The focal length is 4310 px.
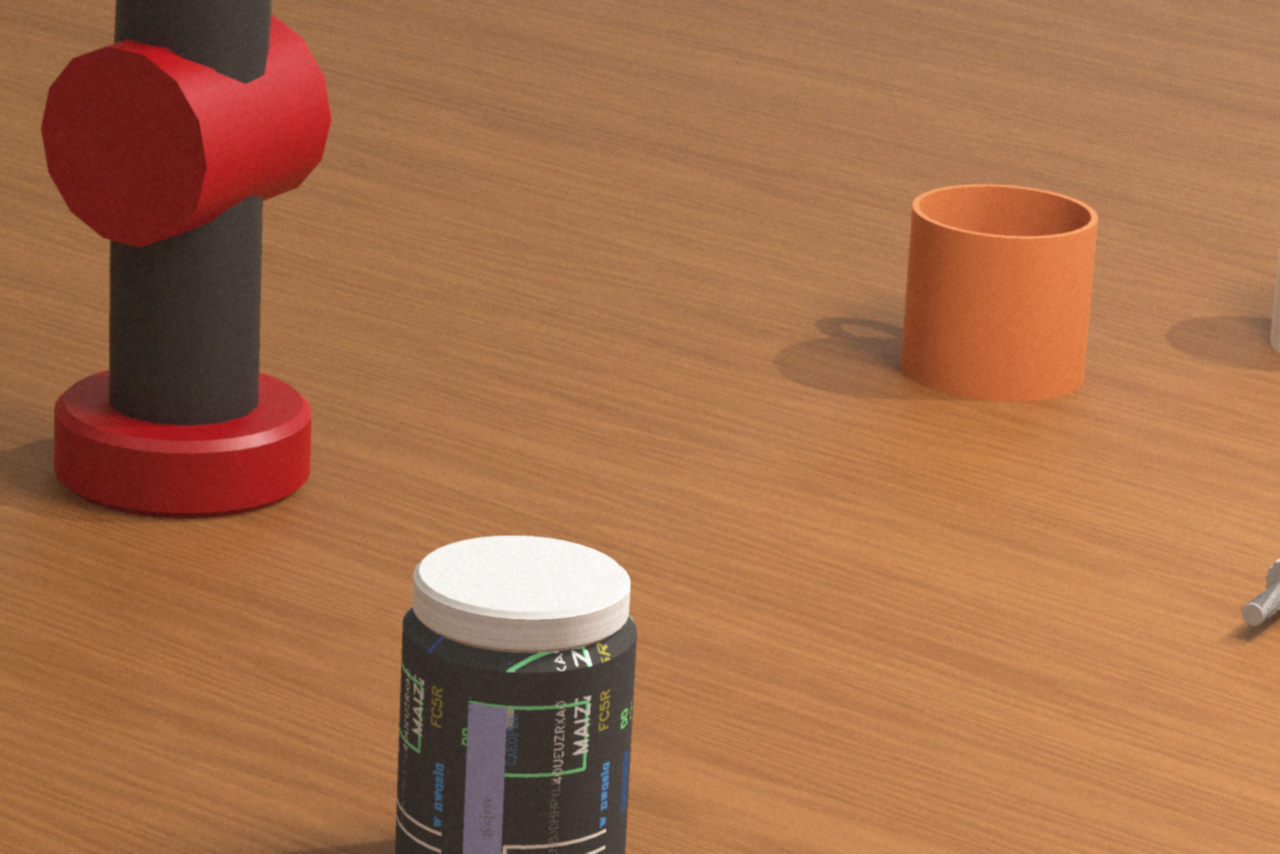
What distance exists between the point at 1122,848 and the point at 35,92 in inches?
42.86

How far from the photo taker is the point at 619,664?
57.86 inches

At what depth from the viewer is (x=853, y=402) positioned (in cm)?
202.0

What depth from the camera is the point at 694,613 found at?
1762 mm

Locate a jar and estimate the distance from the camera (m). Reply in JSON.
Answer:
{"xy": [516, 701], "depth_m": 1.453}

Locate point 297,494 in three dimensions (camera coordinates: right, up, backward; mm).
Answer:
(-148, -29, -1869)

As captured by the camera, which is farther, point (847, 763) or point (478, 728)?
point (847, 763)

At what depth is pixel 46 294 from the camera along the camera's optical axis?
2113 millimetres

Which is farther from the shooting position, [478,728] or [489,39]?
[489,39]

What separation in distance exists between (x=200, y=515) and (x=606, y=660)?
16.24 inches

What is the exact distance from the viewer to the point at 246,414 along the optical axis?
1.857m

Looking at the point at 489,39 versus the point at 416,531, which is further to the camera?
the point at 489,39

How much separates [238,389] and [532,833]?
431 millimetres

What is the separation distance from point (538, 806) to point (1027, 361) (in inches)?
24.46

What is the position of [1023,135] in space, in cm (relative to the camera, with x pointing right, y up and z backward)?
(22.0, 16.7, -247.8)

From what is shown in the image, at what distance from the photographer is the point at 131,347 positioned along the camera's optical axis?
1.836 metres

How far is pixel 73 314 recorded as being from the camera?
2.086m

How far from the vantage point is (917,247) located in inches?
80.21
